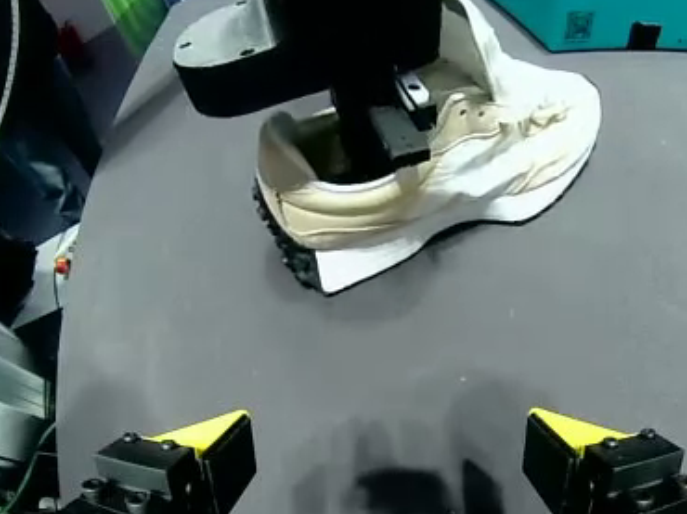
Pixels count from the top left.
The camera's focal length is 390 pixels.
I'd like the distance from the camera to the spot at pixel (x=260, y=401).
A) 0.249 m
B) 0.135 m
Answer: A)
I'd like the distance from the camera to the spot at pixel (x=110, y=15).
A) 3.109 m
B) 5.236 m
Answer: A)
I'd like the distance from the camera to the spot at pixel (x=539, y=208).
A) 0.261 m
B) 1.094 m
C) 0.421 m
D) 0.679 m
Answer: A)
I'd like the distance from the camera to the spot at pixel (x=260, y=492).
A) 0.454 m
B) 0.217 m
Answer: B)
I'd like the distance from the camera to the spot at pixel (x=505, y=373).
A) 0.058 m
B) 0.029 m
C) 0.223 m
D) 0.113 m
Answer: C)
